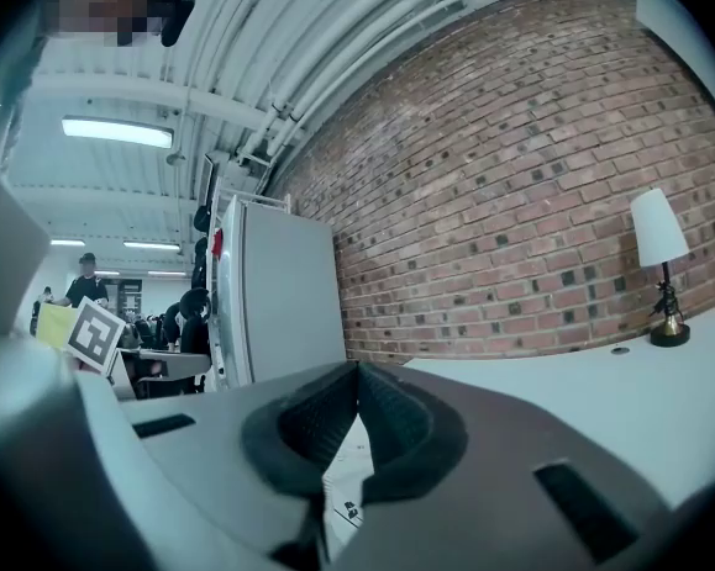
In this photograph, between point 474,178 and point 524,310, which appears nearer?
point 524,310

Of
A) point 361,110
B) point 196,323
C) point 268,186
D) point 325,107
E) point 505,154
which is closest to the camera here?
point 505,154

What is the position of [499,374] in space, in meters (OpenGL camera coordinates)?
(0.408, -0.265, -0.438)

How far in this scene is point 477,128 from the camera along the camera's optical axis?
0.51m

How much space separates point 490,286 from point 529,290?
127 millimetres

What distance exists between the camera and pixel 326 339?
2.946ft

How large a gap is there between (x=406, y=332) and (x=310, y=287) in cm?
48.9

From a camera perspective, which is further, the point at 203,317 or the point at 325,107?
the point at 325,107

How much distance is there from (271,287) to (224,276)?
23.0 cm

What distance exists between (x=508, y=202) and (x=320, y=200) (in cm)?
112.7

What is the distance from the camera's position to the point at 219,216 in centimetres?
104.0

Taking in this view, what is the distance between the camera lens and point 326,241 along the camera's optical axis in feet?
3.28

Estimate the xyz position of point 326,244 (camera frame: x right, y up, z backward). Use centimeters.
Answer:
(-17.0, 22.3, -99.4)

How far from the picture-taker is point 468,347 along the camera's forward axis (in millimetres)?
609

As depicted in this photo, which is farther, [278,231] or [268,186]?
[268,186]

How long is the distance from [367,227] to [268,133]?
1.39 meters

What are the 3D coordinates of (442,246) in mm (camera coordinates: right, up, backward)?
(330, 150, -670)

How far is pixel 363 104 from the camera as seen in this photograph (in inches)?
35.80

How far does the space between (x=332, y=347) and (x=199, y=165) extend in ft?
8.69

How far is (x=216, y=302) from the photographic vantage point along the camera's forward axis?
0.92 meters

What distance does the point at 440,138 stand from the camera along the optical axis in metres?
0.62

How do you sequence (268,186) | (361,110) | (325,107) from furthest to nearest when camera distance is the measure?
(268,186), (325,107), (361,110)

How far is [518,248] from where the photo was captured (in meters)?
0.48
